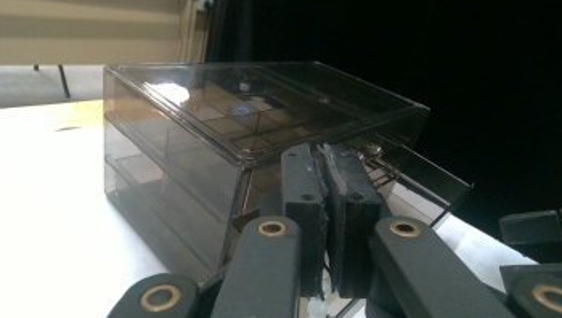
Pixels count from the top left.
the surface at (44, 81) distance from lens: 190cm.
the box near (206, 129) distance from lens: 17cm.
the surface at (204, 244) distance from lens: 18cm.
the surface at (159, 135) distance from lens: 19cm.
